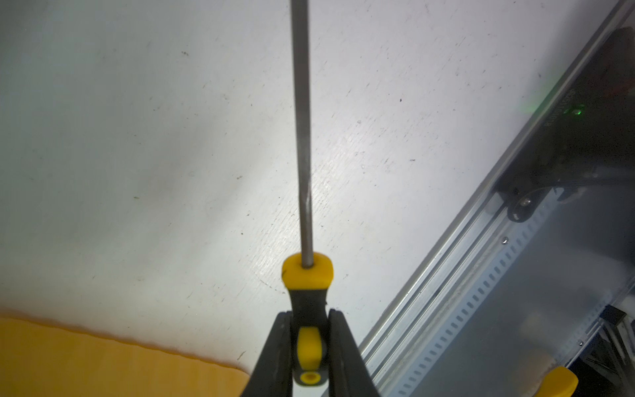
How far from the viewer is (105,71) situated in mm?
120

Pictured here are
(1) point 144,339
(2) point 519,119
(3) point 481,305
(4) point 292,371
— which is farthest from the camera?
(3) point 481,305

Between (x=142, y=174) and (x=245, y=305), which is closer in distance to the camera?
(x=142, y=174)

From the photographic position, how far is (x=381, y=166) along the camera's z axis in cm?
19.2

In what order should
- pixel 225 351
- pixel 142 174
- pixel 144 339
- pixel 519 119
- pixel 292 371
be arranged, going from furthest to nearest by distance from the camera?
1. pixel 519 119
2. pixel 225 351
3. pixel 144 339
4. pixel 142 174
5. pixel 292 371

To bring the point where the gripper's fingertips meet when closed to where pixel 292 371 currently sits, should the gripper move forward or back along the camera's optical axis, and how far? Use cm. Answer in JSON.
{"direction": "back", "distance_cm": 1.9}

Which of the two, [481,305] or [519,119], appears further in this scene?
[481,305]

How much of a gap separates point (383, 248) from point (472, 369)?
299 mm

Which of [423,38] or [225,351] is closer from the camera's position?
[423,38]

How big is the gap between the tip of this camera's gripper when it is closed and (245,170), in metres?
0.10

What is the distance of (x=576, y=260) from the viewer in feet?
1.16

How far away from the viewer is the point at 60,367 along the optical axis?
124 millimetres

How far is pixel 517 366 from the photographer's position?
395 millimetres

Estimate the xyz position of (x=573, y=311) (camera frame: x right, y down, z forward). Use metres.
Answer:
(0.478, 0.198, 0.407)

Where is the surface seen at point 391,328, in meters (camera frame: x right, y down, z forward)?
(0.091, 0.144, 0.258)

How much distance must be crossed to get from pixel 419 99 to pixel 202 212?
189 millimetres

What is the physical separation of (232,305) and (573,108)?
1.256ft

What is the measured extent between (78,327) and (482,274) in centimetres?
39.5

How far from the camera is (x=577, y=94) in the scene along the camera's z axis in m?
0.23

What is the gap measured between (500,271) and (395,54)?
0.29 meters

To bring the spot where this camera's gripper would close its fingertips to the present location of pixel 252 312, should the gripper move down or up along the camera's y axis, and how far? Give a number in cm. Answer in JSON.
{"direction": "down", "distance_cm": 4.3}

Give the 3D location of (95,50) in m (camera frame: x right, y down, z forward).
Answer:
(-0.114, -0.071, 0.116)

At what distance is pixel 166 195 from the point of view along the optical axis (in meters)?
0.15

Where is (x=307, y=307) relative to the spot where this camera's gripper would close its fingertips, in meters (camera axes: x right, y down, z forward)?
(-0.002, -0.014, -0.018)

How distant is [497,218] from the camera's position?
26.0cm

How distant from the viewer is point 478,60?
0.635ft

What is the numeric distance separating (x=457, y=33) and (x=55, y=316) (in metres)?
0.35
